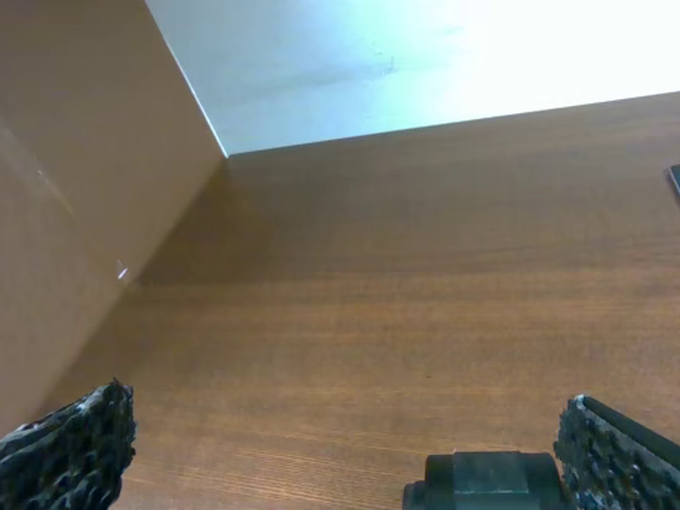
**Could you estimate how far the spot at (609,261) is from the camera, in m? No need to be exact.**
Looks like 0.52 metres.

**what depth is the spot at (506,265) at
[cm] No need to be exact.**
Looks like 56 centimetres.

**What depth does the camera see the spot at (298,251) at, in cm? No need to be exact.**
Around 69 centimetres.

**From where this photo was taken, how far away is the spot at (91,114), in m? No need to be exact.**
0.72 metres.

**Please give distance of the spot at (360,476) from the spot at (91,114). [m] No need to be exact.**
About 0.65 metres apart.

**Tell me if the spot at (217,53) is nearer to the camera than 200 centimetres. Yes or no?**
yes

